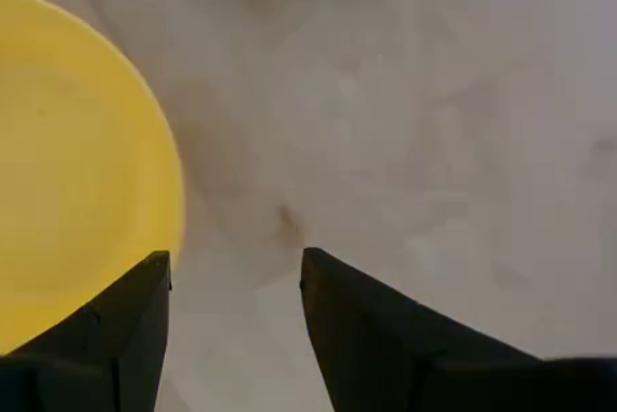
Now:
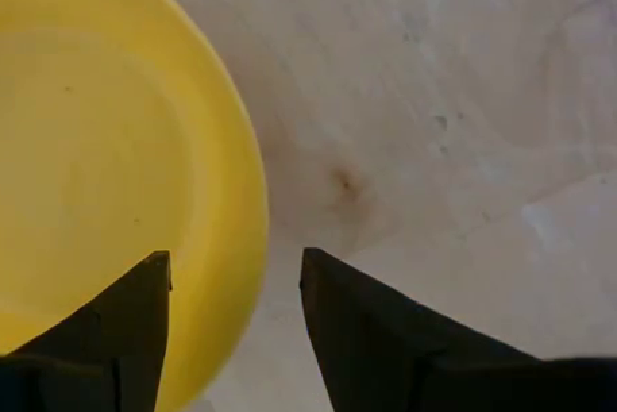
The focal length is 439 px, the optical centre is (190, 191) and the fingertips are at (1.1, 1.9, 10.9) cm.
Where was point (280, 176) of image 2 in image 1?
[237, 211]
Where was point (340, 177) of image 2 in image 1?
[282, 214]
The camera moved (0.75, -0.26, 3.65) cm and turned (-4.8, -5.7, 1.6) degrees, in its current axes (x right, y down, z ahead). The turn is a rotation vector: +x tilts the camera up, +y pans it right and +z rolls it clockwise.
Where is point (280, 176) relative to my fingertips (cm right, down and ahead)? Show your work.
Same point in image 1: (237, 211)
Lens distortion: small
With the camera's turn undone = (237, 211) rotated by (4.8, 5.7, -1.6) degrees = (282, 172)
Disparity in y = 172 - 176 = -4 px, too small to triangulate
Depth by eye ≈ 12.8 cm
Right of the camera = (x - centre x) * depth / focal length = (280 - 190) * 12.8 / 439 = 2.6 cm
Down from the camera = (y - centre y) * depth / focal length = (176 - 191) * 12.8 / 439 = -0.4 cm
From the fingertips = (right, down, depth) - fingertips = (2.6, -0.4, 12.8) - (1.1, 1.9, 10.9) = (1.5, -2.3, 1.9) cm
Between the fingers? no
